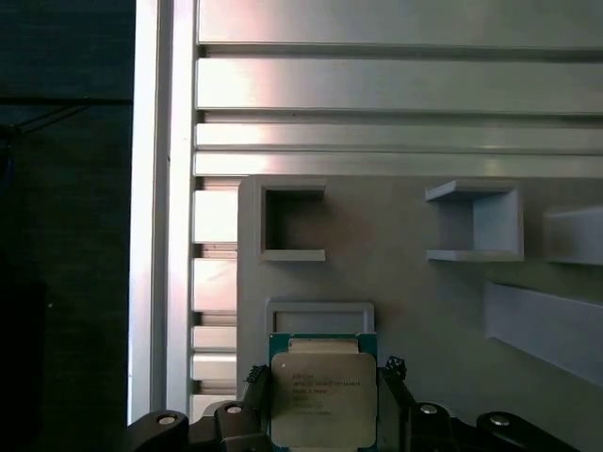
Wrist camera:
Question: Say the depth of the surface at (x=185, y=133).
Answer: 22.0cm

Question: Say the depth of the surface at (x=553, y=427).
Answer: 21.1cm

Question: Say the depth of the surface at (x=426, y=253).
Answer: 21.1cm

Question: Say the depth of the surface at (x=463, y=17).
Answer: 22.2cm

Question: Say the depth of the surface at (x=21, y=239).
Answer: 105.3cm

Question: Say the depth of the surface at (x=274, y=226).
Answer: 20.5cm

